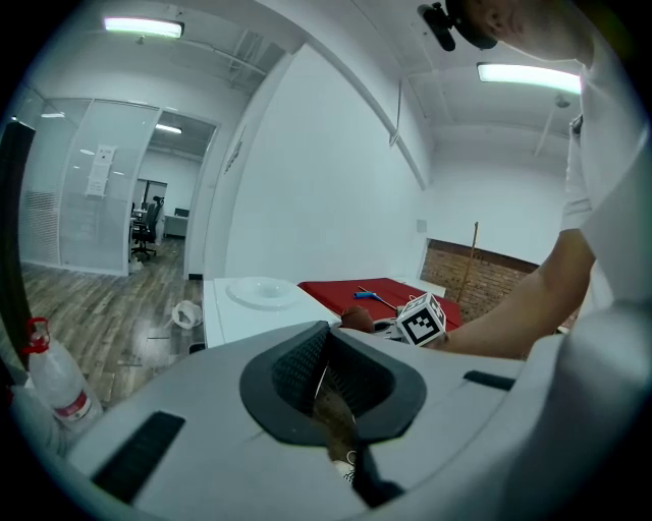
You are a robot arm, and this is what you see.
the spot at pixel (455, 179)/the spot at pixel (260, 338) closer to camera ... The spot at pixel (260, 338)
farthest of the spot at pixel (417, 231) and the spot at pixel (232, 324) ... The spot at pixel (417, 231)
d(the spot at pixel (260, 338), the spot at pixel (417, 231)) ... 243.0 centimetres
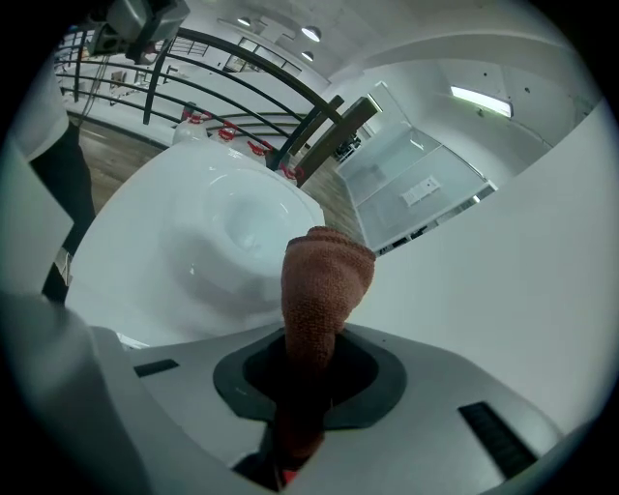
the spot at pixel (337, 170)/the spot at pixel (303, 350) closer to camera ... The spot at pixel (303, 350)
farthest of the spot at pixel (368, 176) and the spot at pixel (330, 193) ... The spot at pixel (368, 176)
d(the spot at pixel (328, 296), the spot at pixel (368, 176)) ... 400.9 centimetres
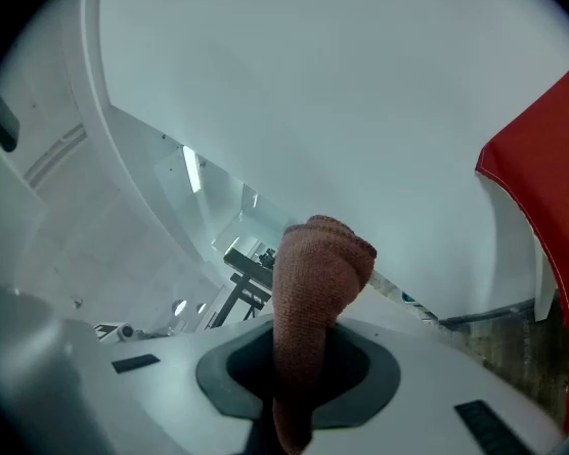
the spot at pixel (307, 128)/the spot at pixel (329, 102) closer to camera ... The spot at pixel (329, 102)
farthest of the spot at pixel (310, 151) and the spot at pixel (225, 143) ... The spot at pixel (225, 143)
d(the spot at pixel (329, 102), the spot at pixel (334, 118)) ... 2.4 centimetres
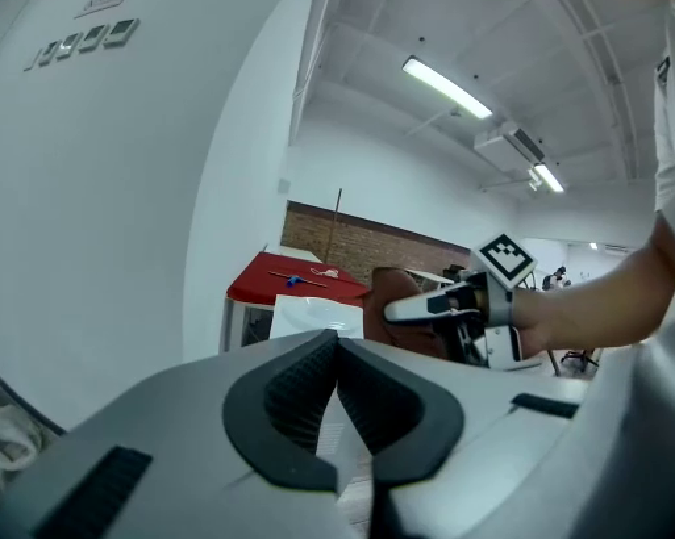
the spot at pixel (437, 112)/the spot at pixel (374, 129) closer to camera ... The spot at pixel (437, 112)
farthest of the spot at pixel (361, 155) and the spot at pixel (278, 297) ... The spot at pixel (361, 155)
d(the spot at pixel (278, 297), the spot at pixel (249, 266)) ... 71.9 centimetres
